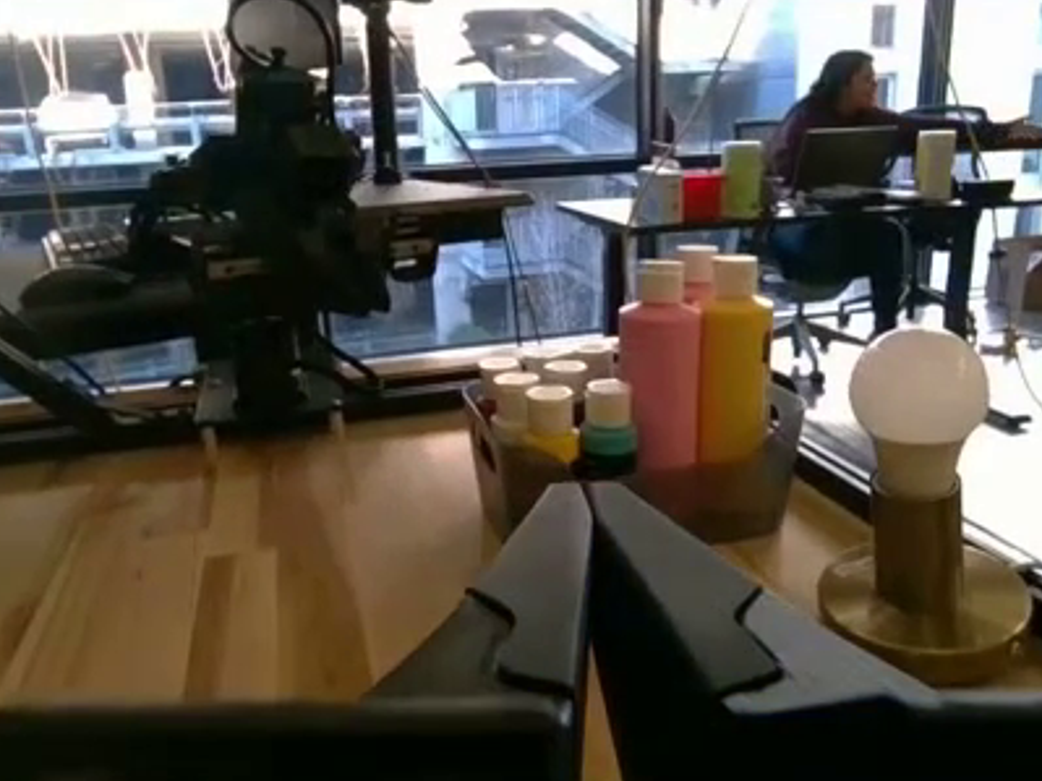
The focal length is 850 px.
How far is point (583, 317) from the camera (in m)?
3.667
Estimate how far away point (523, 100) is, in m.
3.592
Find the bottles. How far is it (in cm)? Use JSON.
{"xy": [693, 366], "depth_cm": 50.8}
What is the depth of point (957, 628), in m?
0.387
